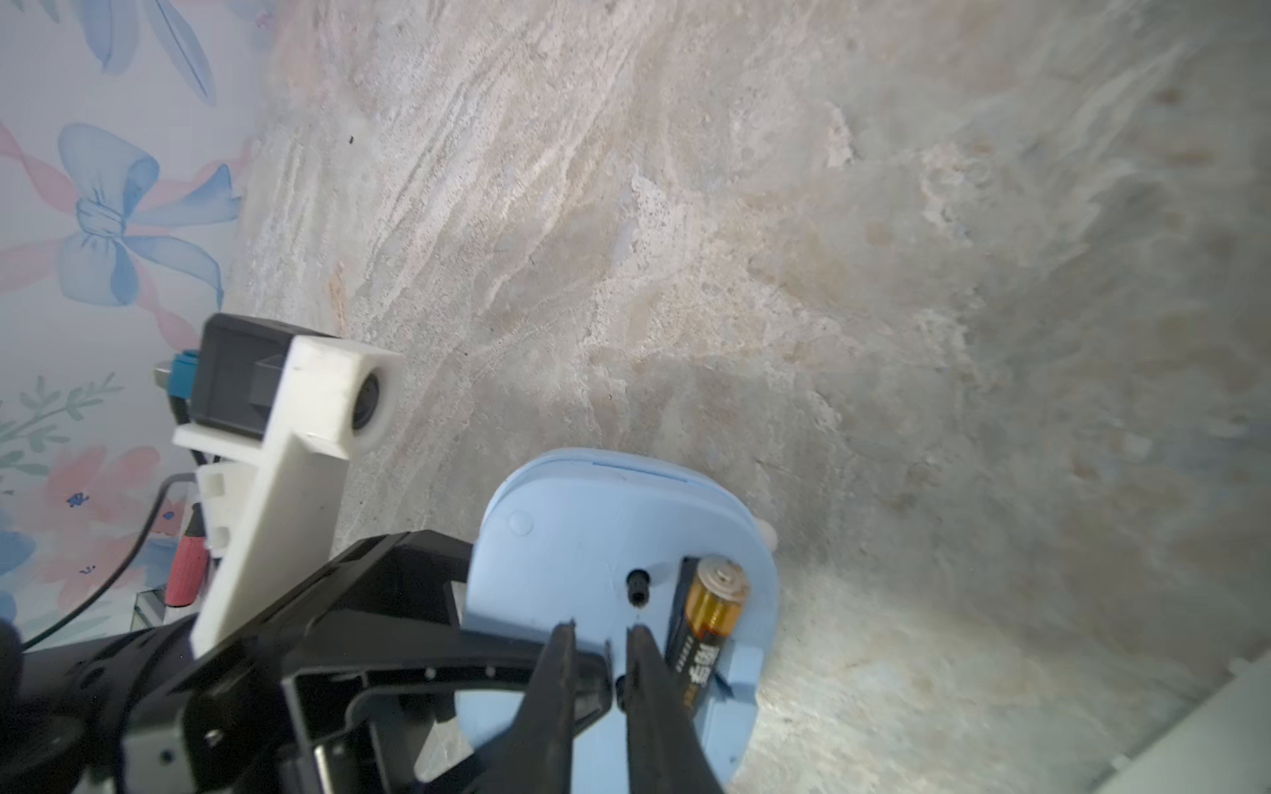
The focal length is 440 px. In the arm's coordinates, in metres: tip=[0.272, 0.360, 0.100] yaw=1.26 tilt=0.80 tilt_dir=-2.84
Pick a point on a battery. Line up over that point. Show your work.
Battery: pixel (717, 597)
Spot straight below the gripper: (664, 616)
Gap right in the image ≈ 0.016 m
Gap up in the image ≈ 0.007 m
Image right, in the arm's axes = (cos(yaw), sin(yaw)) = (cos(1.26), sin(1.26)) = (0.306, 0.952)
Image up, in the arm's axes = (-sin(yaw), cos(yaw)) = (-0.952, 0.306)
Move = gap right * image right + gap up * image up = 0.016 * (0.306, 0.952) + 0.007 * (-0.952, 0.306) = (-0.002, 0.017) m
New position = tip + move = (0.272, 0.360) + (-0.002, 0.017) = (0.270, 0.377) m
Length of the move = sqrt((-0.002)^2 + 0.017^2) = 0.017 m
Lined up to begin with (within 0.02 m)? 0.017 < 0.02, so yes
